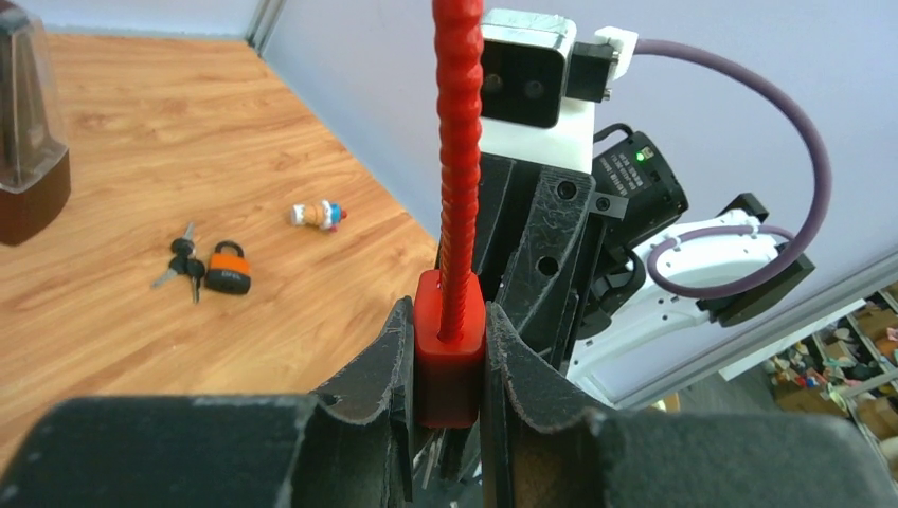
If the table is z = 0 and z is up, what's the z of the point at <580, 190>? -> 40.9 centimetres.
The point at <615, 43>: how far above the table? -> 45.1 centimetres.
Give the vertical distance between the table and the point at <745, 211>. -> 42.0 centimetres.
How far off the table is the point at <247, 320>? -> 0.0 centimetres.
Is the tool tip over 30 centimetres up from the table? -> Yes.
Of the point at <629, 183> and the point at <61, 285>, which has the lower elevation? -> The point at <61, 285>.
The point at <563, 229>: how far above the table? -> 39.7 centimetres.
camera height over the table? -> 46.1 centimetres.
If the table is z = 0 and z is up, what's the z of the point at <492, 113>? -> 39.7 centimetres.
